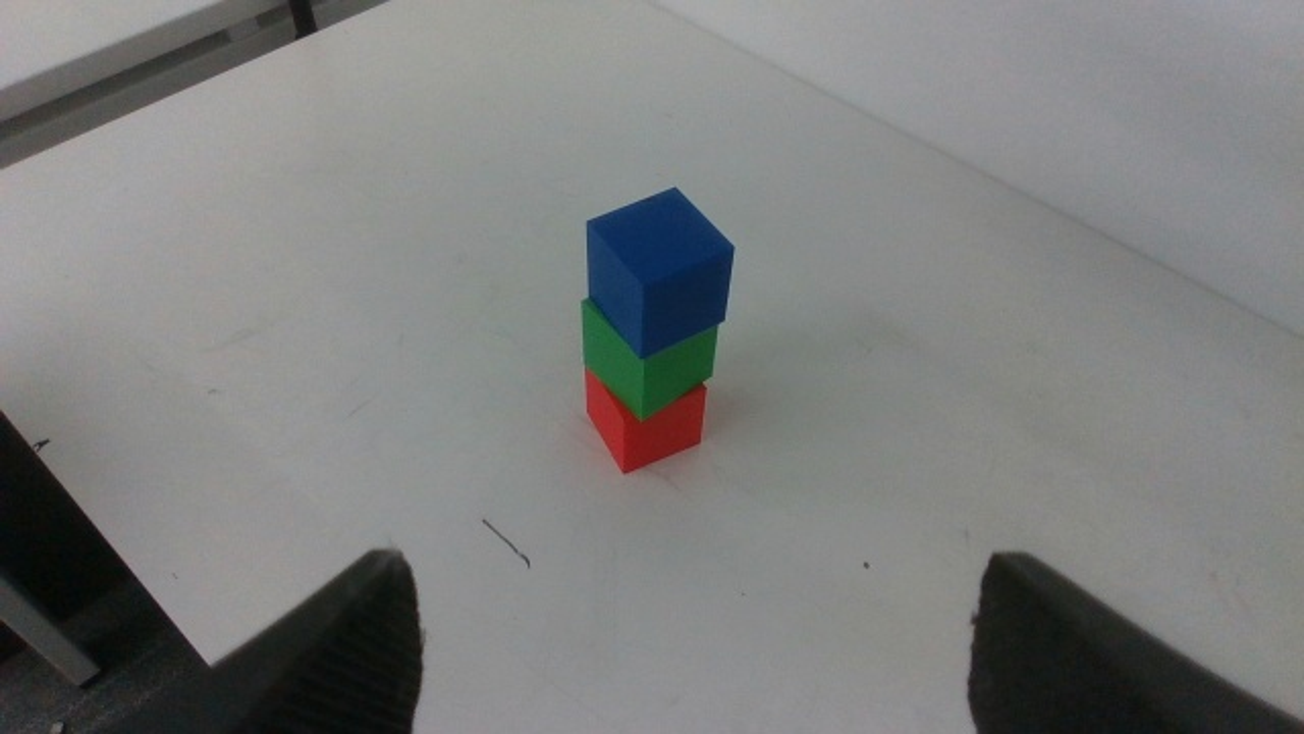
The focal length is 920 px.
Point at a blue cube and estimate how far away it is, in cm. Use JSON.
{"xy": [659, 251], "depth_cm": 40.1}
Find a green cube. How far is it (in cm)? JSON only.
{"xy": [648, 380], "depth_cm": 44.5}
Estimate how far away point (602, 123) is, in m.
0.716
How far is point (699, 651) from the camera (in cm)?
45.2
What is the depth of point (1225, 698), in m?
0.082
